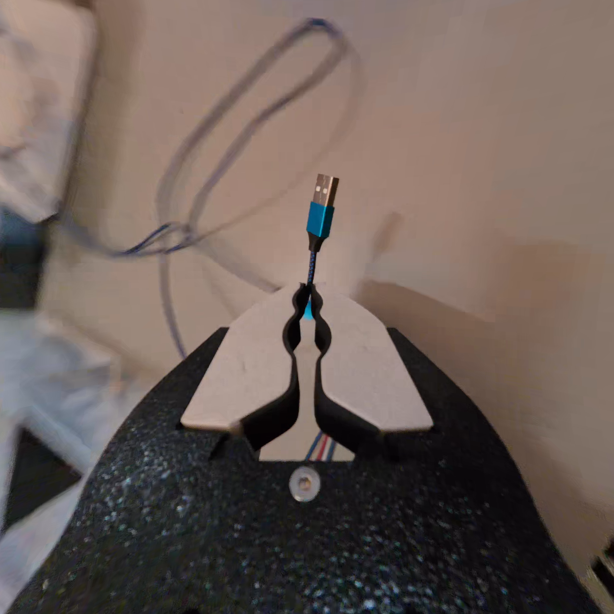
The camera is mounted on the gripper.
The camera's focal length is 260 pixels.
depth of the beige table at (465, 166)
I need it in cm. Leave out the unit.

17.6

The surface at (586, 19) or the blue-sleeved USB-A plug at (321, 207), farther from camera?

surface at (586, 19)

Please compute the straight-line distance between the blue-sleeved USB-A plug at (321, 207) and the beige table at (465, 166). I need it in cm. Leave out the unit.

12.5

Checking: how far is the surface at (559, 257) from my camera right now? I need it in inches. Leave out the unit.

6.4

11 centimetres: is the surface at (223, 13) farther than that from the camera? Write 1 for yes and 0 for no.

1

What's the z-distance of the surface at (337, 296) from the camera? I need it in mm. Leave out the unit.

112

